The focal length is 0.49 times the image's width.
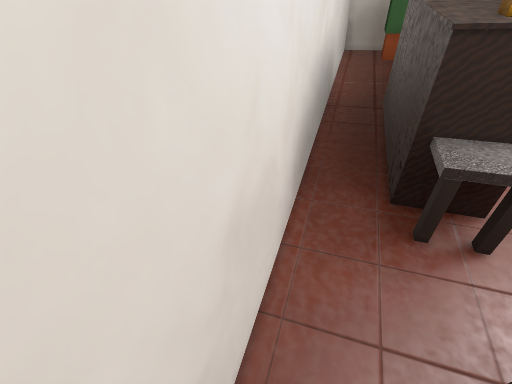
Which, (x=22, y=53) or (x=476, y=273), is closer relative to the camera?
(x=22, y=53)

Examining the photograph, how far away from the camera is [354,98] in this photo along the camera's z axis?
2.686 meters

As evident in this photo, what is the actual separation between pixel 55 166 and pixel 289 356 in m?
0.978

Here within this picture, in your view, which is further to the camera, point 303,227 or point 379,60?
point 379,60

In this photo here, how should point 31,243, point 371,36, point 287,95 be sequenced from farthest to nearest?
point 371,36 > point 287,95 > point 31,243

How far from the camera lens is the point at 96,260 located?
26.0 cm

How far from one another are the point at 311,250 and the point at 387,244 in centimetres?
37.0

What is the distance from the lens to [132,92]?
0.269 meters

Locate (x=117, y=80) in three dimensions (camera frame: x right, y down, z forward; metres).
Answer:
(-0.132, -0.107, 0.249)

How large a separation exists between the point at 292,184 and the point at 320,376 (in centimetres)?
82.7

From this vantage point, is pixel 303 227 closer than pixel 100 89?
No

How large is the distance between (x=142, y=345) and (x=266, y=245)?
26.73 inches

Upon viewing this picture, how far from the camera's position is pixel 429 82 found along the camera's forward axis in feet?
3.670

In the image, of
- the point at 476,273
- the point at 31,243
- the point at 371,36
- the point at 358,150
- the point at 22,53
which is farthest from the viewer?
the point at 371,36

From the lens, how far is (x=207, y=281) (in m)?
0.527

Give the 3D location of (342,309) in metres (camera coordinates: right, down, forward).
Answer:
(0.345, 0.468, 1.040)

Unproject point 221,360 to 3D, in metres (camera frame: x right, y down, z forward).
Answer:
(-0.092, 0.451, 0.699)

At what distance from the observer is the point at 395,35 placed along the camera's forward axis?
136.34 inches

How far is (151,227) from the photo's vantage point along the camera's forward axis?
1.091ft

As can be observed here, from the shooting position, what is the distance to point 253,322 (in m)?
1.005

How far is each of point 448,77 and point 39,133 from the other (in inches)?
51.43

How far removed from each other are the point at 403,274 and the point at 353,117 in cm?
160.7

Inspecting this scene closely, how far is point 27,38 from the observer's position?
0.579 feet
